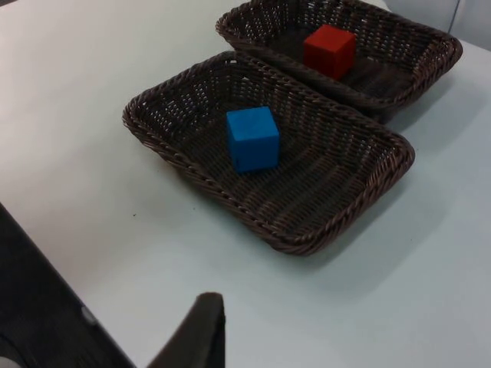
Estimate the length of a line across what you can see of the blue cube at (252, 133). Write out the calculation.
Real size ~ 7.0 cm
Opposite edges: (249, 109), (258, 170)
Size in pixels = sqrt((258 - 249)**2 + (170 - 109)**2) = 62 px
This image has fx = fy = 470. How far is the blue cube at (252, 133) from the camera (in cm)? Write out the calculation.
Distance = focal length * real size / size in pixels = 470 * 7.0 / 62 = 53.1 cm
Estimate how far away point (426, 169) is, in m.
0.549
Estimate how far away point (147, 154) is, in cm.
57.6
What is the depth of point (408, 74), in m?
0.648
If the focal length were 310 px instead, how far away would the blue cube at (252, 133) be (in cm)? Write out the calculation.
Distance = focal length * real size / size in pixels = 310 * 7.0 / 62 = 35.0 cm
